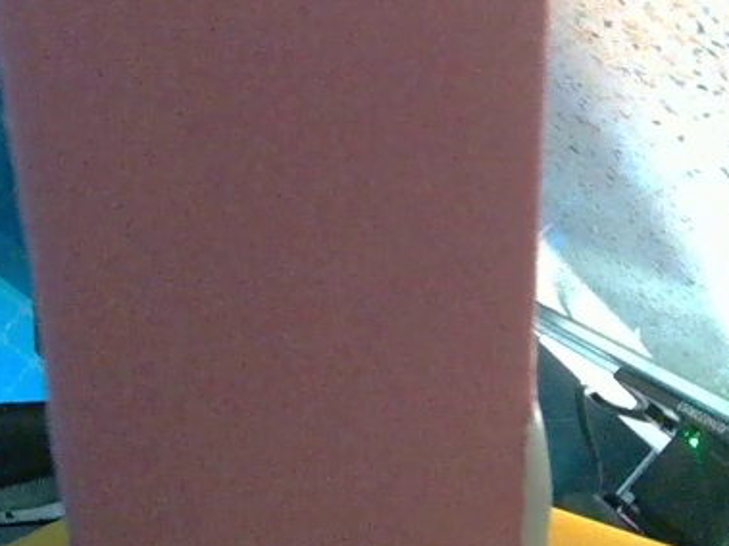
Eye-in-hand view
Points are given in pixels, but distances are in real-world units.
Input: Estimate the distance that separates pixel (522, 429) and pixel (558, 39). Tell me briefly.
Output: Looks like 18.0 cm.
Input: Looking at this photo, what's the depth of pixel (231, 527)? Tell me briefly.
Output: Roughly 4.9 cm.
Input: Of pixel (618, 185) and pixel (131, 216), which lies nearer to the camera? Tell me briefly.
Output: Going with pixel (131, 216).
Input: How distant is pixel (231, 527) from pixel (131, 216)? Tell me briefly.
Output: 2.1 cm or so.
